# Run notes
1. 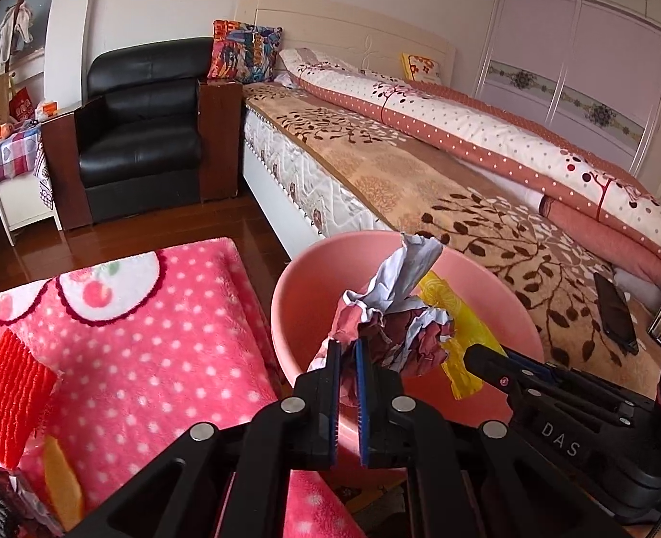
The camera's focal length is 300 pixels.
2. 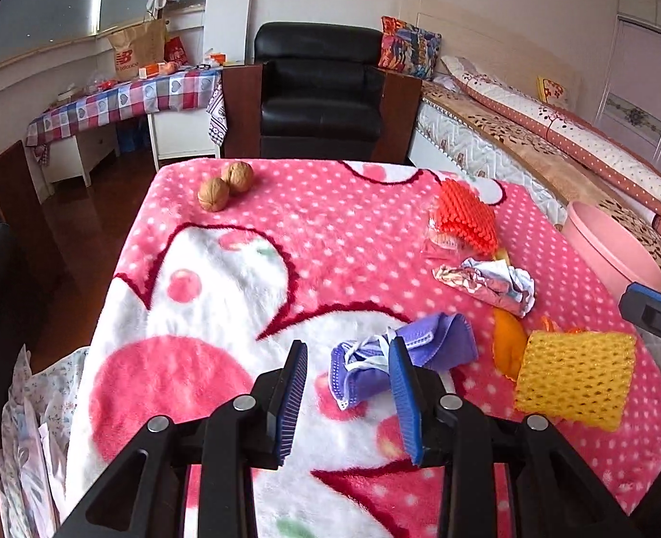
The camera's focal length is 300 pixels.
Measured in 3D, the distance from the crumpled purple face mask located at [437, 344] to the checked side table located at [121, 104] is 1.612 metres.
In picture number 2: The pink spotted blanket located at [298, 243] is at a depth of 0.249 metres.
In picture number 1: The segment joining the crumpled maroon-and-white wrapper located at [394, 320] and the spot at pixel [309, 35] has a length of 1.906 metres.
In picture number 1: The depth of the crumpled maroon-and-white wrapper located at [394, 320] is 0.126 metres.
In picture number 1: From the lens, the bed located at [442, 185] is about 0.470 metres away.
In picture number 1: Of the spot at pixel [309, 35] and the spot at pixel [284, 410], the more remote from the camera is the spot at pixel [309, 35].
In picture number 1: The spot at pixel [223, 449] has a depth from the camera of 0.062 metres.
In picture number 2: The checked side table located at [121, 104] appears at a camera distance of 0.997 metres.
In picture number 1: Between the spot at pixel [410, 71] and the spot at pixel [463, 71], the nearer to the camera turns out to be the spot at pixel [410, 71].
